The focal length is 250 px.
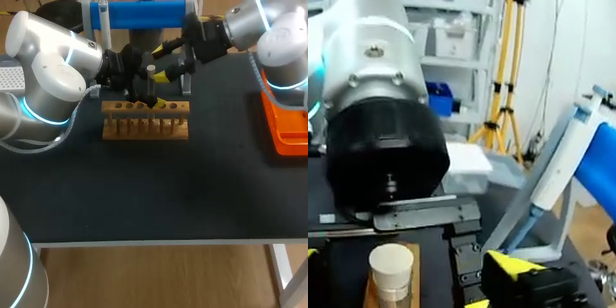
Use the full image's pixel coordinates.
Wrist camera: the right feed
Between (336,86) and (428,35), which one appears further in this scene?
(428,35)

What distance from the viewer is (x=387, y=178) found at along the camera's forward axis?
0.120 meters

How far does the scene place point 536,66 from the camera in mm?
2332

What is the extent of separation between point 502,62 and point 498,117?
1.837ft

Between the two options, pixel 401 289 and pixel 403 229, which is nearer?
pixel 401 289

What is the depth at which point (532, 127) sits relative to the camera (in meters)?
2.628

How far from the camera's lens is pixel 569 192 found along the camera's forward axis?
0.339 meters

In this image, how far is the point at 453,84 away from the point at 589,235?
69.79 inches

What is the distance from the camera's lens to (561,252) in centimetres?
42.2

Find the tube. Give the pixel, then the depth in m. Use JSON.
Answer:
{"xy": [392, 302], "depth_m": 0.116}

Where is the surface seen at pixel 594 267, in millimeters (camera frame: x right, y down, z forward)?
(915, 699, 1314)

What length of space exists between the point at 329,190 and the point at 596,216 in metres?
2.148

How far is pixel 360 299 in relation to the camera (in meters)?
0.274

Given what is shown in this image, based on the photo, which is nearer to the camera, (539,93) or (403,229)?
(403,229)

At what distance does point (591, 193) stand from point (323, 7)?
6.084 feet

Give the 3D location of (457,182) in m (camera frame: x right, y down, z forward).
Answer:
(-0.010, 0.063, 0.536)

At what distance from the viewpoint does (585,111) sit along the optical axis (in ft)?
0.739

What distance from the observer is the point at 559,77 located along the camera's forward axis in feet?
8.026
